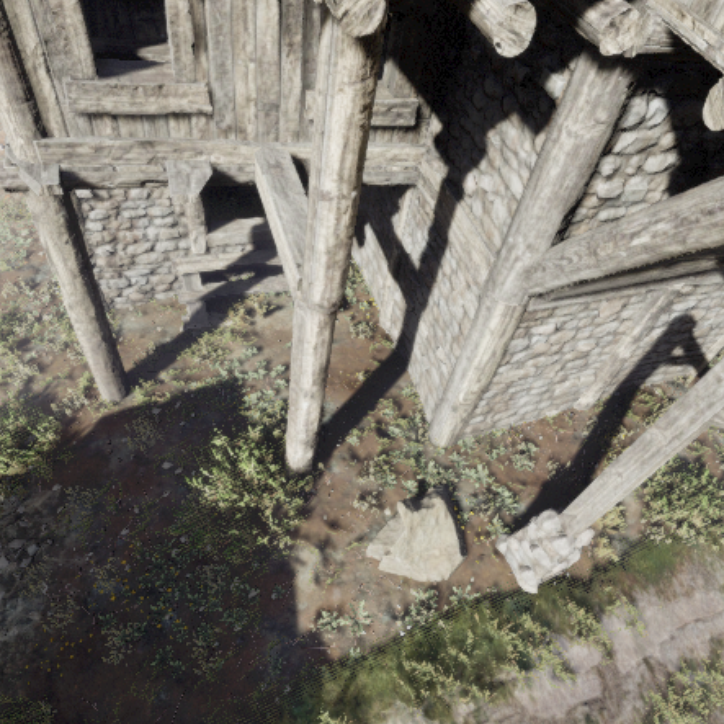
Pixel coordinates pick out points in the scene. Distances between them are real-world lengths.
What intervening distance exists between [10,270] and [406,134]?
9.07m

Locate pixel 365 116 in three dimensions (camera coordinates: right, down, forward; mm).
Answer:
(53, -1788, 3941)

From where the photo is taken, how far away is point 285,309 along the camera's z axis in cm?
1038

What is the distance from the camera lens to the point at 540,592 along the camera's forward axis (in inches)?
266

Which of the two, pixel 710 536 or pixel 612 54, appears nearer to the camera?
pixel 612 54

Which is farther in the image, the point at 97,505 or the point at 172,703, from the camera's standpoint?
the point at 97,505

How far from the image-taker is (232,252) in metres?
10.5

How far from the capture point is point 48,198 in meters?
6.43

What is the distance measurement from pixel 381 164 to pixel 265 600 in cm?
600

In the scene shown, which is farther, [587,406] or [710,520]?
[587,406]

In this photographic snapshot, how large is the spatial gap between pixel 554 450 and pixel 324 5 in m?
6.92

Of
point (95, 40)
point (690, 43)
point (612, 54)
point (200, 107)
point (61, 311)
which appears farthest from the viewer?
point (61, 311)

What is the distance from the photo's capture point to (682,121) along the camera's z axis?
15.5 feet

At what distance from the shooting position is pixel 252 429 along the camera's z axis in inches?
339

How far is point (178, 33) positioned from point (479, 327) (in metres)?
4.36

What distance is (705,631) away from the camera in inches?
249

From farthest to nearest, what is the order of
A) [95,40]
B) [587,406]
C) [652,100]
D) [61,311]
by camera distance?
[61,311], [587,406], [95,40], [652,100]

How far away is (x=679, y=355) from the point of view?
8.43 meters

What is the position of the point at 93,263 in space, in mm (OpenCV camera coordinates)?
(-4556, -1667, 9776)

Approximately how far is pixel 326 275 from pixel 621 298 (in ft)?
13.4

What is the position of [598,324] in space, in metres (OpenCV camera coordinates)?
(3.31, -0.51, 6.93)

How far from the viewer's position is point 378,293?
1002cm

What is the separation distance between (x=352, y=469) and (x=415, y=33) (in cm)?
579
